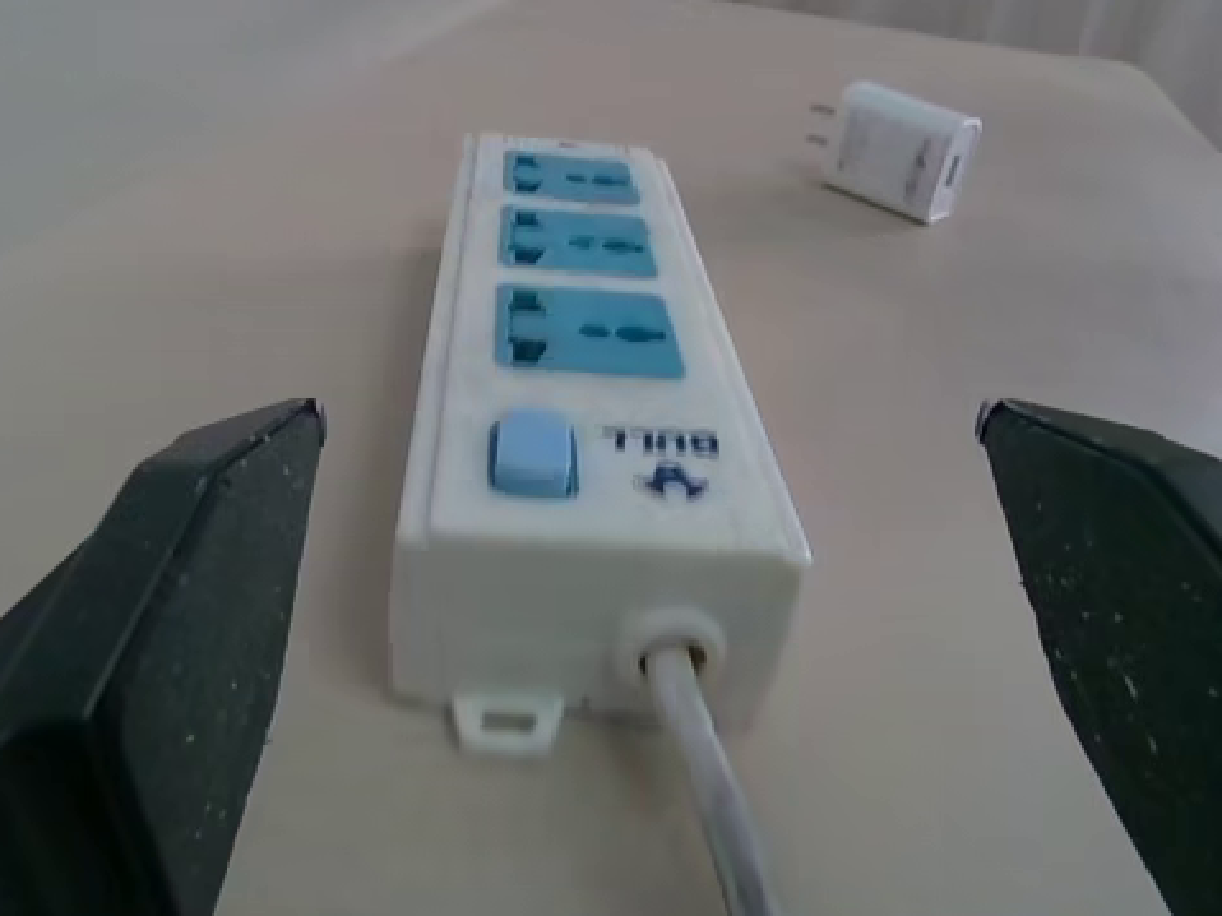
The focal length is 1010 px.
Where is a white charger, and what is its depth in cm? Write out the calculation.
Position in the image: (896, 146)
Edges: (834, 130), (962, 174)
Apparent span = sqrt((962 - 834)^2 + (174 - 130)^2) = 135 px
True span ≈ 4.6 cm
Depth = focal length * true span / apparent span = 1010 * 4.6 / 135 = 34.4 cm
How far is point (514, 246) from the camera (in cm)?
20.6
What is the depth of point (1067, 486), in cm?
8.7
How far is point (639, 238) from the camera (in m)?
0.22
